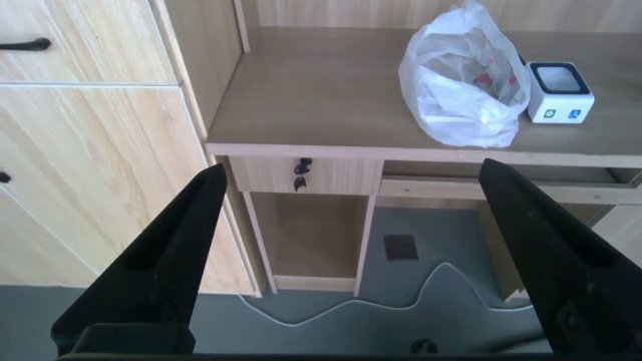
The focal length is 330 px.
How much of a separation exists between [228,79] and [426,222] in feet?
2.768

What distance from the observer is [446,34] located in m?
0.651

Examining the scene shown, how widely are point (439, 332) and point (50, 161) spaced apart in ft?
3.356

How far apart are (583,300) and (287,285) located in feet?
3.212

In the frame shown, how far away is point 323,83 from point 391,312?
705mm

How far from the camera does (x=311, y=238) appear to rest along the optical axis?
3.386 feet

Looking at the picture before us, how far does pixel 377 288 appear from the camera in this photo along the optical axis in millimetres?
1035

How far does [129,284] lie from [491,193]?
0.119 metres

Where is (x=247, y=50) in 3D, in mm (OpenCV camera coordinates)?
(-158, -306, 725)

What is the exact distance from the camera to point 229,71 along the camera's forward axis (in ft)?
2.133

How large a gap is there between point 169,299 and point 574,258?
0.342 feet

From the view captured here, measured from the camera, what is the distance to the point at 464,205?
121.4 centimetres

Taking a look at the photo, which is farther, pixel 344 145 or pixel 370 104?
pixel 370 104

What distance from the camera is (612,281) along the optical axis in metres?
0.074

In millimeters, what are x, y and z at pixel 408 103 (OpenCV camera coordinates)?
(149, -141, 543)

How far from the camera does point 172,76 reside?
1.487 ft

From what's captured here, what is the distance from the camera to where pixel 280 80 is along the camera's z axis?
0.658 m

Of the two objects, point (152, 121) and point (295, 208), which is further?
point (295, 208)

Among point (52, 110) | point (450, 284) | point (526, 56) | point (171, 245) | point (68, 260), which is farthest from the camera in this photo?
point (450, 284)

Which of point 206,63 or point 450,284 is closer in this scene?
point 206,63

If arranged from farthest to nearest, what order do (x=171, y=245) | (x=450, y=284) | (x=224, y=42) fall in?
(x=450, y=284)
(x=224, y=42)
(x=171, y=245)

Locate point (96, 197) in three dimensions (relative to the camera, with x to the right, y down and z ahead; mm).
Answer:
(-437, 16, 646)

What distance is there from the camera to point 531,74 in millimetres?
579
